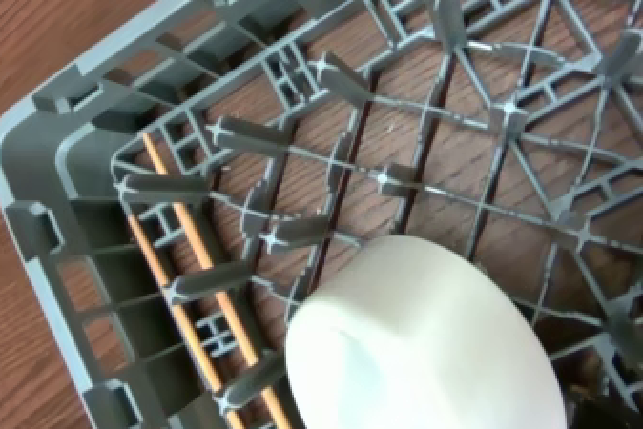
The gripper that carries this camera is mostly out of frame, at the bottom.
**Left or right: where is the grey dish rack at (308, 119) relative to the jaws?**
right

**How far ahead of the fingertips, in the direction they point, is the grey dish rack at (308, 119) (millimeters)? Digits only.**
258

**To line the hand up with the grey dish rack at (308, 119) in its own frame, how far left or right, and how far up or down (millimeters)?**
18 right and 31 down

